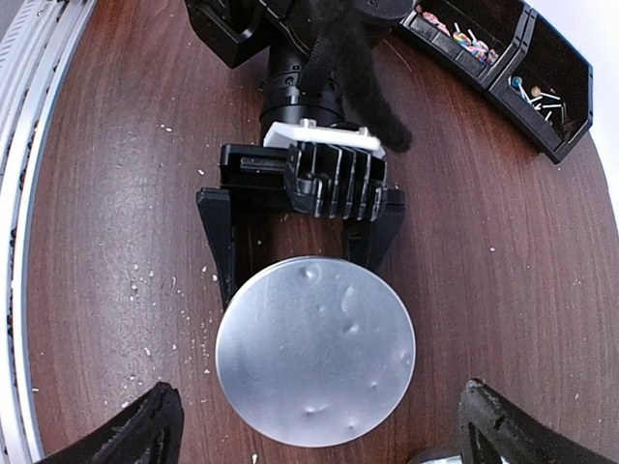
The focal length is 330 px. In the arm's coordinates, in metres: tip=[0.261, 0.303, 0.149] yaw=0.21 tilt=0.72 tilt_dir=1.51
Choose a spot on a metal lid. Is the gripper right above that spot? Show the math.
Metal lid: at (314, 355)
Going straight down, the gripper lands at: (299, 383)
Error right in the image ≈ 0.007 m
Error up in the image ≈ 0.012 m
Image right, in the arm's axes = (cos(yaw), sin(yaw)) = (cos(0.21), sin(0.21)) = (0.978, 0.208)
Image up, in the arm's axes = (-sin(yaw), cos(yaw)) = (-0.208, 0.978)
Move = error right · image right + error up · image up = 0.007 · (0.978, 0.208) + 0.012 · (-0.208, 0.978) = (0.004, 0.013) m
New position = tip + move = (0.261, 0.303) + (0.004, 0.013) = (0.265, 0.316) m
Length of the move = √(0.004² + 0.013²) = 0.014 m
Lined up (within 0.02 m)? 0.014 < 0.02, so yes
